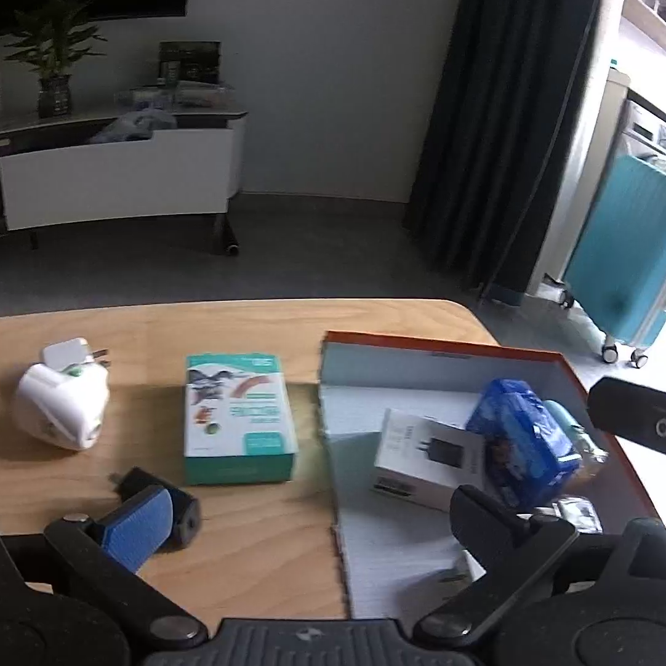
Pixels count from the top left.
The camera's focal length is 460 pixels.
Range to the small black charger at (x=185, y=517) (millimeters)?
234 mm.

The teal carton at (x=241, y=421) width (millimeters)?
69 mm.

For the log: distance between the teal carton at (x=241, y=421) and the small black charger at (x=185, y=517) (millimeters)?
77 mm.

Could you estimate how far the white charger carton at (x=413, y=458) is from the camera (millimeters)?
288 mm.

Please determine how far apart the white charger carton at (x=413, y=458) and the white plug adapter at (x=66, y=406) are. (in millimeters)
223 mm.

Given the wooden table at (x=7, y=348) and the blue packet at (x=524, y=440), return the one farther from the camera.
The wooden table.

